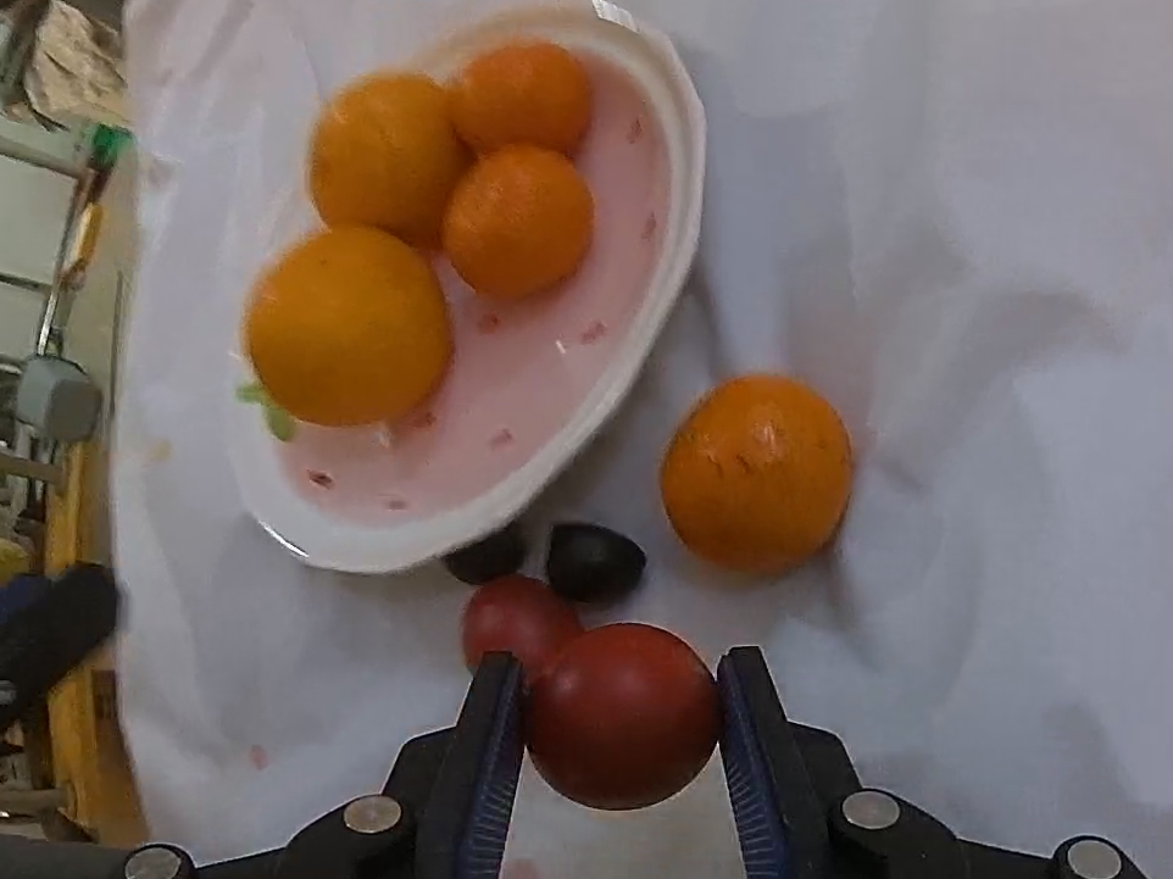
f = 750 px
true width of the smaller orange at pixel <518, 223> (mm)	43
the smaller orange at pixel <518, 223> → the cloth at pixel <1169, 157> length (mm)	167
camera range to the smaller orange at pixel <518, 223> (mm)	193
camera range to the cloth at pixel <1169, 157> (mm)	126
